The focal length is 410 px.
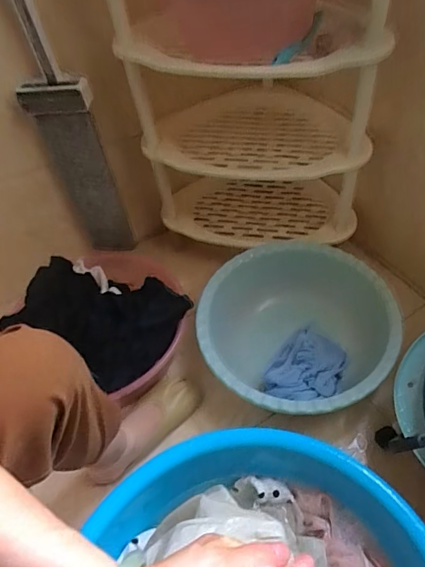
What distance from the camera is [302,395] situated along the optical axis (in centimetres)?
72.0

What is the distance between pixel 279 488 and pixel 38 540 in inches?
16.84

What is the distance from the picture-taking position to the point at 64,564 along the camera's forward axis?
26.7 cm

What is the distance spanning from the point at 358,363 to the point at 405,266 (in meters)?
0.287

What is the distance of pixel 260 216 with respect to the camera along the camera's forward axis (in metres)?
1.029

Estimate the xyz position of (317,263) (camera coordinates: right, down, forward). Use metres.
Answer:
(0.224, -0.043, 0.842)

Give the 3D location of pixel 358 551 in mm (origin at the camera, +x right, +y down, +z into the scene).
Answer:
(203, 370, 549)

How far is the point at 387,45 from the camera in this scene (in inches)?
24.29

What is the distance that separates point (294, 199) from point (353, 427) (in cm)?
57.1

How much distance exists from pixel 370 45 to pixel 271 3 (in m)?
0.172

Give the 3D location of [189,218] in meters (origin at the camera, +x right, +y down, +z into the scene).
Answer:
(-0.054, -0.163, 1.022)

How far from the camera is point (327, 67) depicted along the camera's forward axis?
25.30 inches

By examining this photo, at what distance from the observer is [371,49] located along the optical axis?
0.620 meters

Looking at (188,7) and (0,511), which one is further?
(188,7)

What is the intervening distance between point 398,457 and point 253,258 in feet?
1.523

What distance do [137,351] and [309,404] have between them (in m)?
0.306

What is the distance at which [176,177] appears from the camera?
0.912 metres

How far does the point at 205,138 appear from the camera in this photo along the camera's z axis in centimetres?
91.5

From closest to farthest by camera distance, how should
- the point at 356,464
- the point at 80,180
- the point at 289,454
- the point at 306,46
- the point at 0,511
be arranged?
1. the point at 0,511
2. the point at 356,464
3. the point at 289,454
4. the point at 306,46
5. the point at 80,180

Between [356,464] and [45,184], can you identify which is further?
[45,184]

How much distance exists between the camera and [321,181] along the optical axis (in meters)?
1.011

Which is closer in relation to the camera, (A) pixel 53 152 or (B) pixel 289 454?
(B) pixel 289 454

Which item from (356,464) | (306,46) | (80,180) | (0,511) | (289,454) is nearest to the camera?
(0,511)
